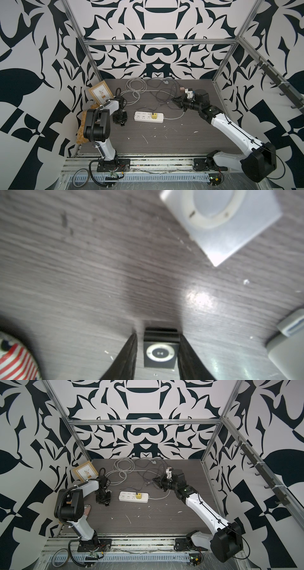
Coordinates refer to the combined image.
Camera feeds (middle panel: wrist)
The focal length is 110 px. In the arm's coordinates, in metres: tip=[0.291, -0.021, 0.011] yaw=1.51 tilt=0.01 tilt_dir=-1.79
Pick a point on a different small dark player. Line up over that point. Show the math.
Different small dark player: pixel (160, 354)
Where the gripper would land: (154, 341)
Offset right in the picture ≈ 0.004 m
Offset up in the picture ≈ 0.000 m
Picture right, in the arm's axes = (cos(yaw), sin(yaw)) = (cos(1.51), sin(1.51)) = (0.061, 0.998)
Picture up, in the arm's axes = (-sin(yaw), cos(yaw)) = (-0.998, 0.061)
Move = offset right * picture right + offset up * picture up = 0.004 * (0.061, 0.998) + 0.000 * (-0.998, 0.061) = (0.000, 0.004) m
New position = tip + move = (0.291, -0.021) + (0.000, 0.004) = (0.291, -0.017) m
Distance to move = sqrt(0.000^2 + 0.004^2) = 0.004 m
Lined up to begin with (within 0.02 m)? 0.004 < 0.02, so yes
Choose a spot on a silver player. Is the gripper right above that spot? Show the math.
Silver player: pixel (222, 226)
Where the gripper would land: (154, 341)
Offset right in the picture ≈ 0.029 m
Offset up in the picture ≈ 0.087 m
Picture right, in the arm's axes = (cos(yaw), sin(yaw)) = (cos(1.51), sin(1.51)) = (0.061, 0.998)
Picture up, in the arm's axes = (-sin(yaw), cos(yaw)) = (-0.998, 0.061)
Move = offset right * picture right + offset up * picture up = 0.029 * (0.061, 0.998) + 0.087 * (-0.998, 0.061) = (-0.085, 0.034) m
New position = tip + move = (0.291, -0.021) + (-0.085, 0.034) = (0.206, 0.013) m
Distance to move = sqrt((-0.085)^2 + 0.034^2) = 0.092 m
Lined up (within 0.02 m)? 0.092 >= 0.02, so no
